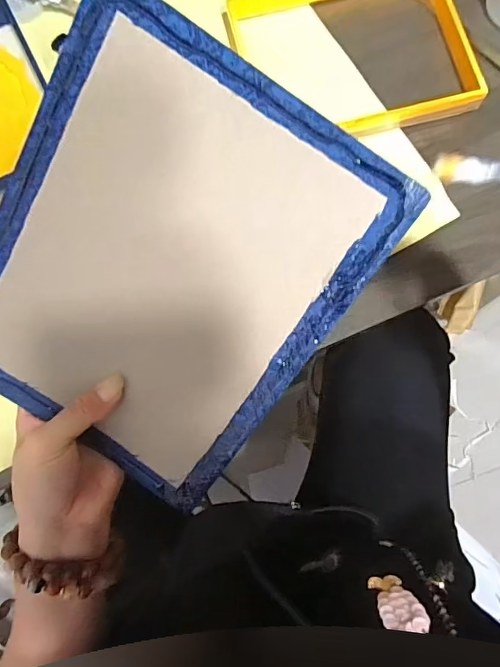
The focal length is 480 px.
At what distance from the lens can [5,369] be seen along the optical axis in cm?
31.7

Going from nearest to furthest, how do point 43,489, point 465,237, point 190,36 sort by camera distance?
point 190,36 → point 43,489 → point 465,237

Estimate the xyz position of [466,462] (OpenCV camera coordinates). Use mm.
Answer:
(516, 315, 1148)

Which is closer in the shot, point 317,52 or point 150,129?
point 150,129

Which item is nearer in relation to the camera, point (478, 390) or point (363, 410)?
point (363, 410)

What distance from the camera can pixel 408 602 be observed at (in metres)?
0.287

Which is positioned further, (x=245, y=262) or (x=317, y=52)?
(x=317, y=52)

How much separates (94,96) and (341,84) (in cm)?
36.8

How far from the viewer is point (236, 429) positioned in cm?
30.7

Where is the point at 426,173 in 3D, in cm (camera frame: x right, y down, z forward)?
(18.1, -16.1, 52.8)

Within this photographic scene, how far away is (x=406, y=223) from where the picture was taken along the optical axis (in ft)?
0.866

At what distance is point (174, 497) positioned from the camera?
1.062 ft

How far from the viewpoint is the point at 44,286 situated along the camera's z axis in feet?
0.998

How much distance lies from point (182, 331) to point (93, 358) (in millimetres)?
63

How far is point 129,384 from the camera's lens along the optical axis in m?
0.316

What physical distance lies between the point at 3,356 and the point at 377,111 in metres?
0.456

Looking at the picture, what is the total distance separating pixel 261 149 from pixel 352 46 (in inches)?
15.16

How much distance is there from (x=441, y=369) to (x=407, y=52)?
349 mm

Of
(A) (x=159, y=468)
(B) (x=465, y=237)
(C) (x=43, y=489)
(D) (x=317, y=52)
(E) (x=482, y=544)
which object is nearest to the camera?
(C) (x=43, y=489)

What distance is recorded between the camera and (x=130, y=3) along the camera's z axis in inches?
10.17

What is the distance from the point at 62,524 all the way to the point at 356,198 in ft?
0.868

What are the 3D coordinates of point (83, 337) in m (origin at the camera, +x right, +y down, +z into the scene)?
(-0.109, 0.004, 0.312)

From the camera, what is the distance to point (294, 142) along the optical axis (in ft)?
0.864
